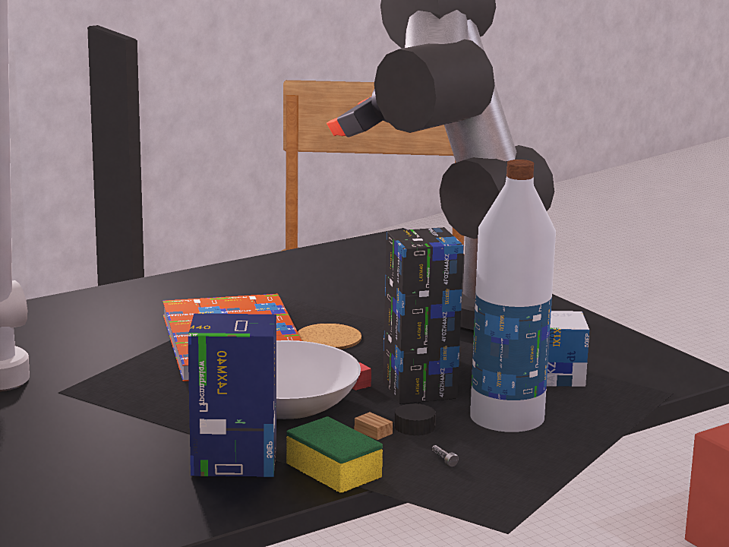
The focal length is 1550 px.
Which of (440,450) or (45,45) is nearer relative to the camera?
(440,450)

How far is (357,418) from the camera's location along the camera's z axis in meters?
1.794

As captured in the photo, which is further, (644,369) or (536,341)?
(644,369)

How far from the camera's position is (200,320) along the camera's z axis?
1.670 metres

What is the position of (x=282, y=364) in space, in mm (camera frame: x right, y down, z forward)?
(-101, 112, 1924)

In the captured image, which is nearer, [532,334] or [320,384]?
[532,334]

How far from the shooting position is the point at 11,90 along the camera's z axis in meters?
4.136

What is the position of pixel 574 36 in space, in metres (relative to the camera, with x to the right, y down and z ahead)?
(0.770, -0.870, 5.691)

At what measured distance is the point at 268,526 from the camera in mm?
1592

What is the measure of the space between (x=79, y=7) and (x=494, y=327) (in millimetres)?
2731

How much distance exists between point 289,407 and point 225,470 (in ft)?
0.425

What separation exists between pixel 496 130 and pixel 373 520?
1.434 metres

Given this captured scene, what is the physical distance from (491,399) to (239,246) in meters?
3.090

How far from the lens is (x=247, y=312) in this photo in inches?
82.56

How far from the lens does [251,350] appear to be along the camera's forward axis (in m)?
1.634

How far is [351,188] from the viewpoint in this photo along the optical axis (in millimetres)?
5104

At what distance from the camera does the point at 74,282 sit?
4.437 meters
